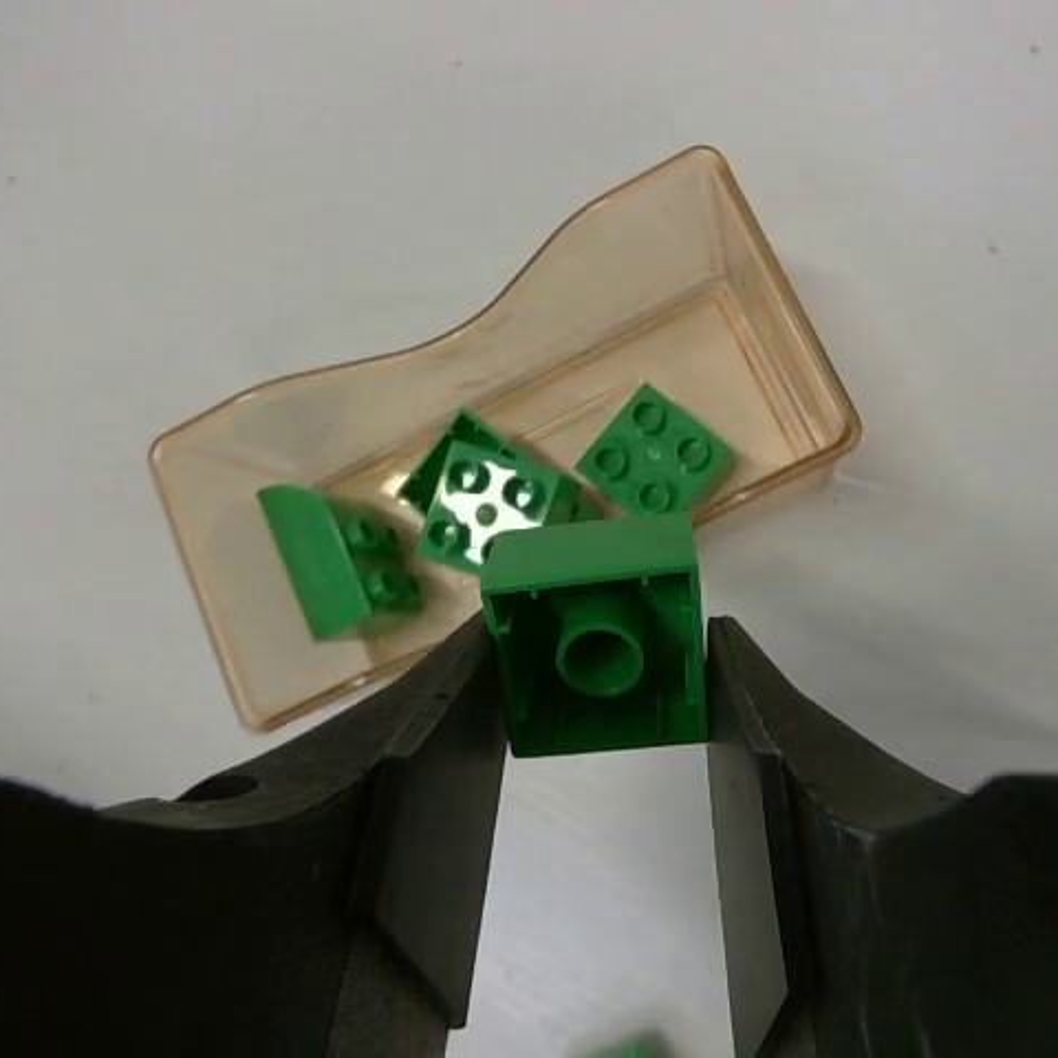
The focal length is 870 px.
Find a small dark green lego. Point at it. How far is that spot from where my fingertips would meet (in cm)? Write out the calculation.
Where the fingertips would meet: at (606, 634), depth ~ 14.9 cm
Small dark green lego: at (594, 618), depth ~ 12.5 cm
Ahead = object depth - fingertip depth = 12.5 - 14.9 = -2.4 cm
Right of the fingertips ~ -0.1 cm
Down from the fingertips ~ -0.5 cm
Distance = sqrt(ahead**2 + right**2 + down**2) = sqrt((-2.4)**2 + (-0.1)**2 + (-0.5)**2) = 2.5 cm
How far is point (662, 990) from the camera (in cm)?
24.4
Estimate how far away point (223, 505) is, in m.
0.230
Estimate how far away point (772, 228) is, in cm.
26.0
